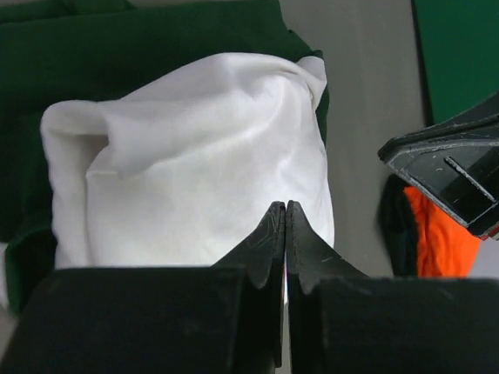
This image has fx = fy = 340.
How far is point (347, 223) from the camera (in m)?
0.418
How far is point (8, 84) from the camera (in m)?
0.167
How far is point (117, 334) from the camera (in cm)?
3.1
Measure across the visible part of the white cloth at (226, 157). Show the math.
Real size ≈ 16.1 cm
Endpoints: (49, 177), (323, 147)
Size in pixels = √((323 - 49)² + (177 - 147)²) = 276 px
